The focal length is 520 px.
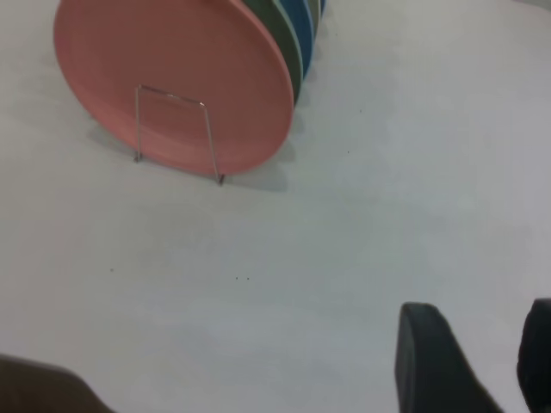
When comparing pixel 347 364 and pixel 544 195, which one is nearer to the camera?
pixel 347 364

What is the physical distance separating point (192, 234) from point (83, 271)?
95 millimetres

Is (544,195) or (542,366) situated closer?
(542,366)

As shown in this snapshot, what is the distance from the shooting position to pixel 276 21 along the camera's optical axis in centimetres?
38.8

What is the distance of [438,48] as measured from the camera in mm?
628

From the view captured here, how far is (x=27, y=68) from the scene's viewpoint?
0.554m

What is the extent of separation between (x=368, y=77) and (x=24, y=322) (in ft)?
1.392

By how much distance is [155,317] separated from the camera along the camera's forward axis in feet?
1.400

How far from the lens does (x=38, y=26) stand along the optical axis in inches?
23.14

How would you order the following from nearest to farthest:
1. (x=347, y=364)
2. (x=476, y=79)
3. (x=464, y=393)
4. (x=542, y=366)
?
(x=464, y=393), (x=542, y=366), (x=347, y=364), (x=476, y=79)

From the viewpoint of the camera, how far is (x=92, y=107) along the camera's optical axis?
48.2 cm

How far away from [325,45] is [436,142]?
0.576 feet

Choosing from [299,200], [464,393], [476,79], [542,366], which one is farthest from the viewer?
[476,79]

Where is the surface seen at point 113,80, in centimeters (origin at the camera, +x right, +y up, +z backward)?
(-14.0, 11.6, -46.7)

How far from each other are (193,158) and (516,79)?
0.388 meters

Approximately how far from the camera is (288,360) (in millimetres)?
418

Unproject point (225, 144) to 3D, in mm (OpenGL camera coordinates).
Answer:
(-42, 62, -493)

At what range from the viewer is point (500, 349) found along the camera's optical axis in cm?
43.7

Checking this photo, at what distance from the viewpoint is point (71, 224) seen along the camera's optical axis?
0.465 m

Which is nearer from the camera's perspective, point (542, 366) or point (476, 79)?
point (542, 366)

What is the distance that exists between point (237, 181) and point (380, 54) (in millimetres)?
249

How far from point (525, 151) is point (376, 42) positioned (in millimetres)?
209

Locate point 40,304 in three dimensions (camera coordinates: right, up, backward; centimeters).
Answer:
(-18.5, -7.5, -42.5)
